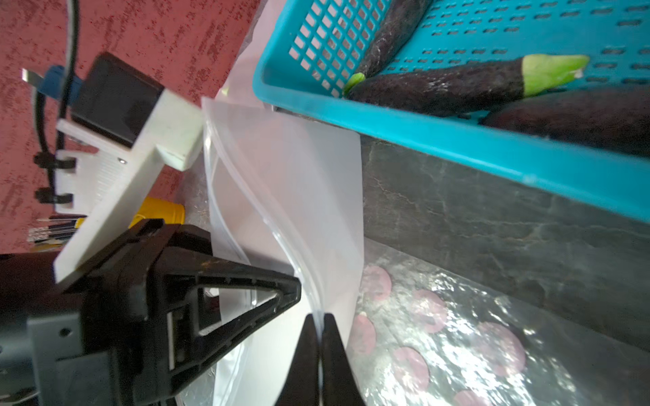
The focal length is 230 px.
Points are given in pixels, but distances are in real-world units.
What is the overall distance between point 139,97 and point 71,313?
0.08 metres

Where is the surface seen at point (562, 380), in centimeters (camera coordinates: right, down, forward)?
(12.7, 8.9, 12.0)

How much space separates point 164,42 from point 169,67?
0.04m

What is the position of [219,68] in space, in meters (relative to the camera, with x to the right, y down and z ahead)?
(-0.256, -0.308, 0.578)

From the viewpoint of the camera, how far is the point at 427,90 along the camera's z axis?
0.17m

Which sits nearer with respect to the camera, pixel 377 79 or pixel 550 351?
pixel 550 351

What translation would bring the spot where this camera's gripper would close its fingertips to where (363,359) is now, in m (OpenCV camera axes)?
(0.034, 0.069, 0.086)

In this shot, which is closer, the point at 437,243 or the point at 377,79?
the point at 437,243

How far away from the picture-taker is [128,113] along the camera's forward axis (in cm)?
10.4

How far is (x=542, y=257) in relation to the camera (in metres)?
0.14

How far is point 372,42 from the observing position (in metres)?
0.22

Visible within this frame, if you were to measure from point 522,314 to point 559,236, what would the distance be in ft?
0.16

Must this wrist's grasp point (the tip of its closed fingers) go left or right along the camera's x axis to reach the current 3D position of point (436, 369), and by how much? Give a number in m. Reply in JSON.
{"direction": "right", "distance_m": 0.076}

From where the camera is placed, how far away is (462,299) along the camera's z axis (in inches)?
6.06

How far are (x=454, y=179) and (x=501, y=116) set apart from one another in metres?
0.05

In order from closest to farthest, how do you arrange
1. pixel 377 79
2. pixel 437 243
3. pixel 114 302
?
pixel 114 302, pixel 437 243, pixel 377 79

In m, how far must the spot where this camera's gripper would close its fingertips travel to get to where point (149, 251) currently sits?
0.10

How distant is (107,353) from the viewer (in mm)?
86

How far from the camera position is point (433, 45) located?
21.8 cm

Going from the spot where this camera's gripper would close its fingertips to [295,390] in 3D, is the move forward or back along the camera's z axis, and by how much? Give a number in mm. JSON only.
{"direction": "back", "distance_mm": 33}

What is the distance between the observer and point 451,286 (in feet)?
0.52

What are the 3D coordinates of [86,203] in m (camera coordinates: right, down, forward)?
(-0.132, 0.003, 0.128)

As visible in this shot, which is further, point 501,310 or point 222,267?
point 501,310

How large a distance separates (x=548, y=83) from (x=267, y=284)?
21.9 centimetres

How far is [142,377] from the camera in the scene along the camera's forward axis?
0.337ft

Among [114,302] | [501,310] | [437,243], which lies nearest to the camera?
[114,302]

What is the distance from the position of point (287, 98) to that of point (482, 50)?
0.17 metres
